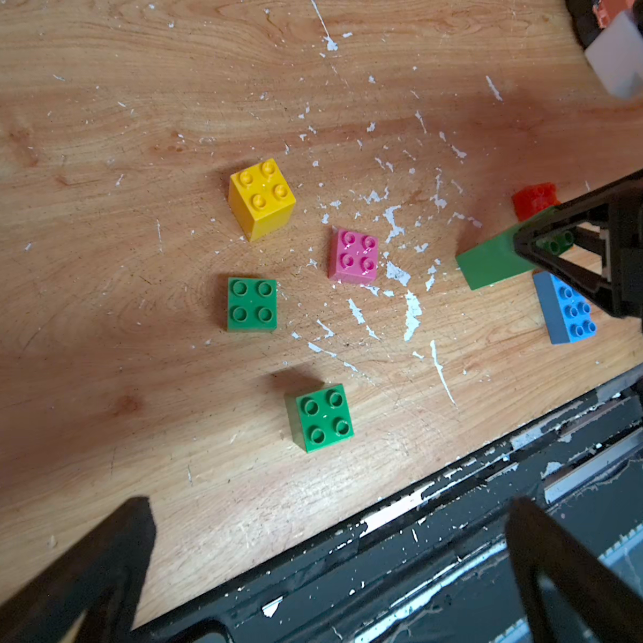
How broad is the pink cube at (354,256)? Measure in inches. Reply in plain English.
The width of the pink cube at (354,256) is 1.4 inches.
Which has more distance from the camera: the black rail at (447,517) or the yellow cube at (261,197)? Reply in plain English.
Between the yellow cube at (261,197) and the black rail at (447,517), the object deeper in the scene is the black rail.
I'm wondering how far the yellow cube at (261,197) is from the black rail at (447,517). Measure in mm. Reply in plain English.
The real-world distance between the black rail at (447,517) and the yellow cube at (261,197) is approximately 254 millimetres.
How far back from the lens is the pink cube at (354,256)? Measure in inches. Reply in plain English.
The pink cube at (354,256) appears at a camera distance of 10.3 inches.
